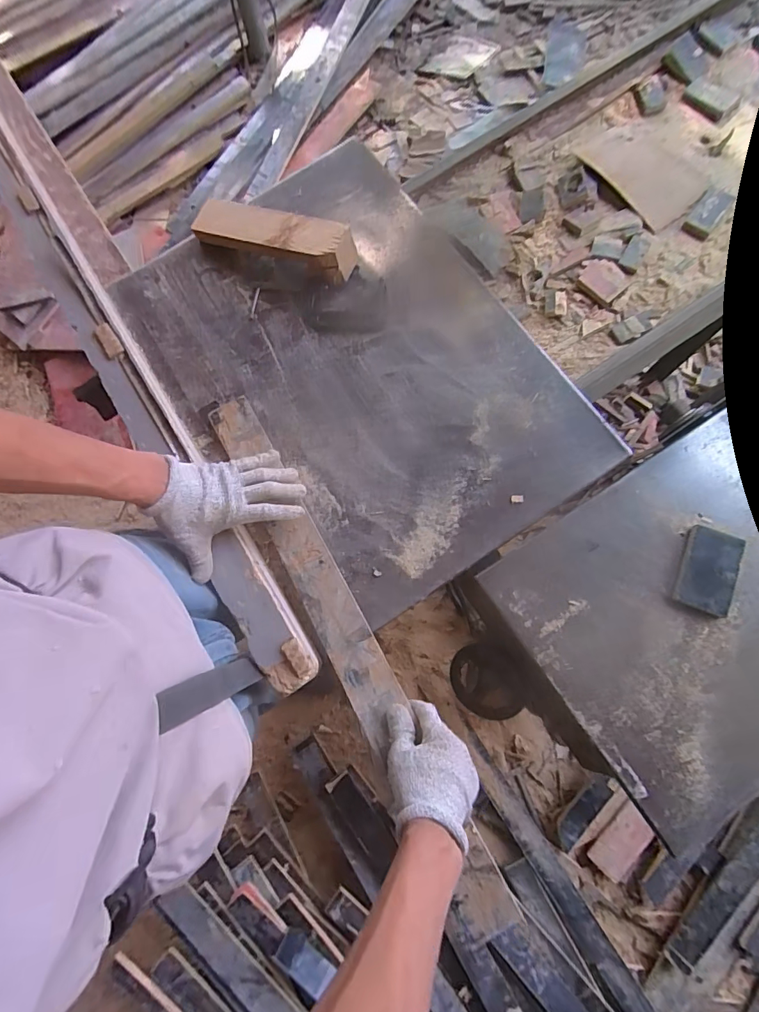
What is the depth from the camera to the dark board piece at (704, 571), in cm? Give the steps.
Edge pixels: (716, 529), (696, 612)
Real span across the view ≈ 10.7 cm
Span in the image = √((716 - 696)² + (612 - 529)²) = 85 px
Focal length ≈ 450 px
Depth = focal length · real span / span in the image = 450 · 10.7 / 85 = 56.6 cm
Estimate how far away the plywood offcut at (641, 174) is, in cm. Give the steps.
Edge pixels: (605, 132), (686, 212)
Real span across the view ≈ 19.9 cm
Span in the image = √((686 - 605)² + (212 - 132)²) = 114 px
Depth = focal length · real span / span in the image = 450 · 19.9 / 114 = 78.6 cm
